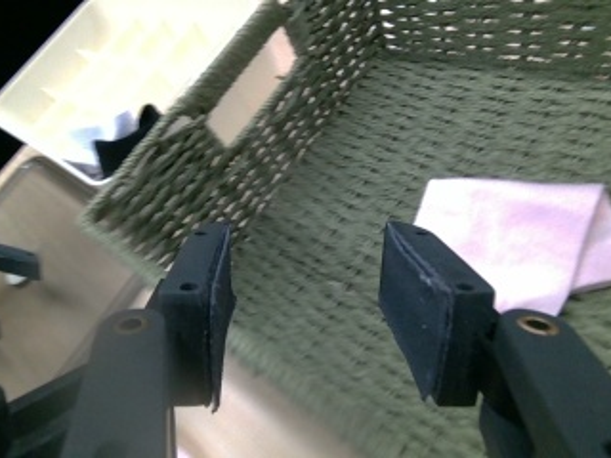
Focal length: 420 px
Operator: Is the spot at (218, 208) more than 0.21 m from where the picture was taken? Format: JSON
Robot: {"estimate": true}
Operator: Checking: how far is the cloth at (526, 245) from my camera right now? Give it in metres. Roughly is fine. Format: JSON
Robot: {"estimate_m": 0.22}
Operator: In this image, is the spot at (380, 407) over 0.43 m away from the camera? Format: JSON
Robot: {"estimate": false}
Operator: Say the depth of the spot at (342, 126). Give it in metres. Roughly is fine. Format: JSON
Robot: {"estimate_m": 0.32}
Operator: Is the spot at (579, 161) nearer to the point the photo was taken from than the spot at (363, 426)? Format: JSON
Robot: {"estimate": false}
Operator: So how far away from us is the spot at (579, 50) in this picture? Give it in metres. Roughly is fine. Format: JSON
Robot: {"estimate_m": 0.26}
